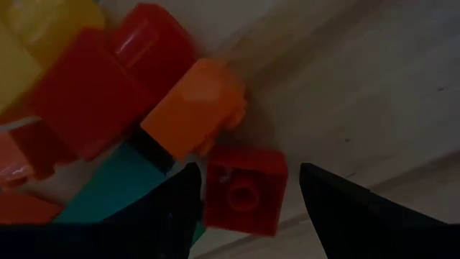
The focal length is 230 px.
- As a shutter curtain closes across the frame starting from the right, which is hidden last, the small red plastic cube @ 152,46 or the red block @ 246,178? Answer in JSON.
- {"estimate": "the small red plastic cube"}
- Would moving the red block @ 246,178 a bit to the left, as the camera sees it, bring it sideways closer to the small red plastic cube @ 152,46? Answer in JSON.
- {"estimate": "yes"}
